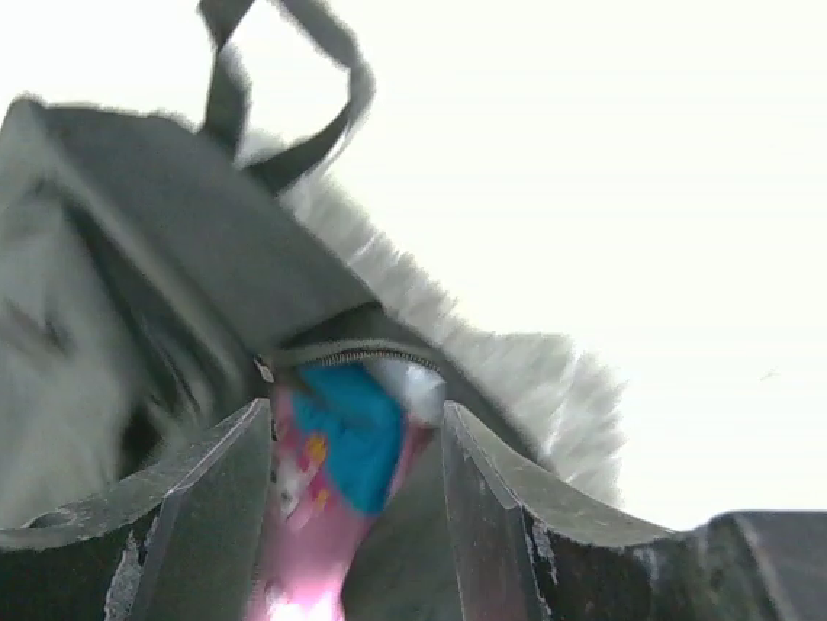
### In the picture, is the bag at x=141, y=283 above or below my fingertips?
In the picture, the bag at x=141, y=283 is above the fingertips.

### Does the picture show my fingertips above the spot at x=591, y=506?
Yes.

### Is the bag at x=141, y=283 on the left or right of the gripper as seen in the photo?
Pretty sure it's left.

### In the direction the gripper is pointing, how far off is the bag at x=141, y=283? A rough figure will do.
Approx. 9 cm.

